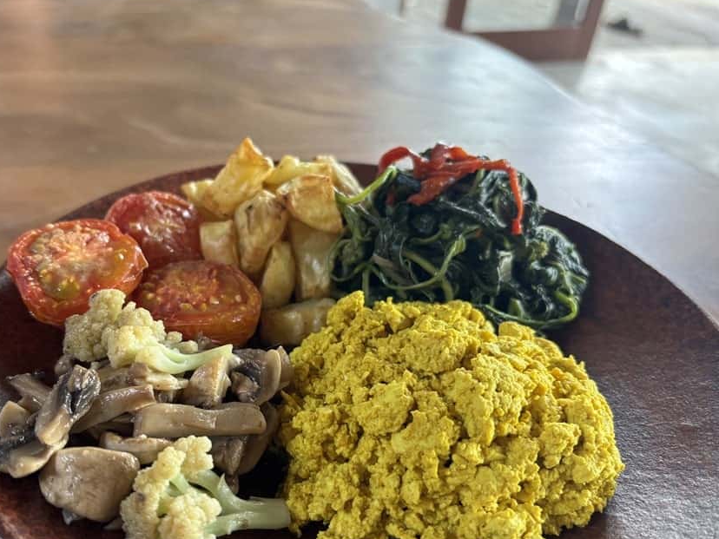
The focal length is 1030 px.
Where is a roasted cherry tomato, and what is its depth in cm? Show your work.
Position in the image: (73, 266)
Edges: (14, 281), (141, 250)
Apparent span = √((141 − 14)² + (281 − 250)²) = 131 px
Actual span ≈ 4.6 cm
Depth = focal length × actual span / apparent span = 1030 × 4.6 / 131 = 36.2 cm
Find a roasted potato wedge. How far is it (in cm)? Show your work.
Position in the image: (259, 229)
Edges: (247, 273), (268, 191)
Apparent span = √((268 − 247)² + (273 − 191)²) = 85 px
Actual span ≈ 3.2 cm
Depth = focal length × actual span / apparent span = 1030 × 3.2 / 85 = 38.8 cm
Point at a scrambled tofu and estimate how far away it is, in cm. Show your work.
Position in the image: (443, 435)
Edges: (284, 409), (623, 466)
Apparent span = √((623 − 284)² + (466 − 409)²) = 344 px
Actual span ≈ 10.2 cm
Depth = focal length × actual span / apparent span = 1030 × 10.2 / 344 = 30.5 cm
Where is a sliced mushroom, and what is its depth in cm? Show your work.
Position in the image: (198, 419)
Edges: (134, 421), (262, 419)
Apparent span = √((262 − 134)² + (421 − 419)²) = 128 px
Actual span ≈ 3.9 cm
Depth = focal length × actual span / apparent span = 1030 × 3.9 / 128 = 31.4 cm
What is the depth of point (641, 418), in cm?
34.1
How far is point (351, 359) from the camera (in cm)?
32.8
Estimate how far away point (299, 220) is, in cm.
38.5
